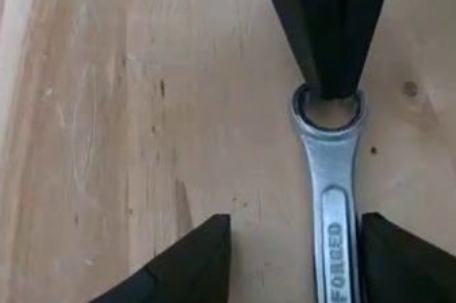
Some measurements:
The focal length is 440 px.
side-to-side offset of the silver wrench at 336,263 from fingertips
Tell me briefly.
Approximately 0.2 inches to the right.

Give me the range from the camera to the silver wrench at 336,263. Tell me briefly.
Looks like 3.2 inches.

